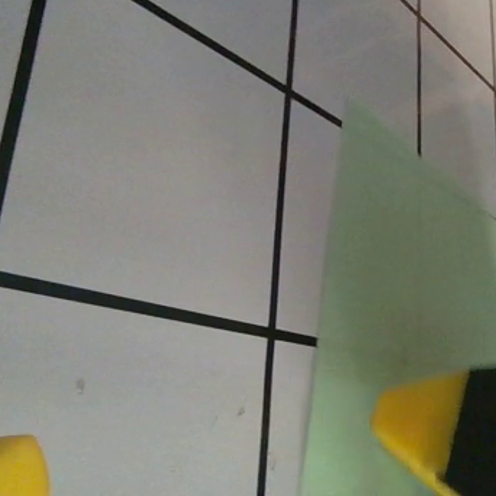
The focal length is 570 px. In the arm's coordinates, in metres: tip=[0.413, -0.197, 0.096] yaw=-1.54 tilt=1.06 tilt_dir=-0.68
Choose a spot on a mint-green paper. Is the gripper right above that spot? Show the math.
Mint-green paper: at (423, 281)
Going straight down, the gripper lands at: (66, 444)
Error right in the picture ≈ 0.178 m
Error up in the picture ≈ 0.073 m
Picture right, in the arm's axes = (cos(yaw), sin(yaw)) = (cos(-1.54), sin(-1.54)) = (0.031, -1.000)
Picture up, in the arm's axes = (-sin(yaw), cos(yaw)) = (1.000, 0.031)
Move = error right * picture right + error up * picture up = 0.178 * (0.031, -1.000) + 0.073 * (1.000, 0.031) = (0.079, -0.176) m
Goal = tip + move = (0.413, -0.197) + (0.079, -0.176) = (0.492, -0.373) m
Distance to move = sqrt(0.079^2 + (-0.176)^2) = 0.193 m
Lined up (within 0.02 m)? 0.193 >= 0.02, so no
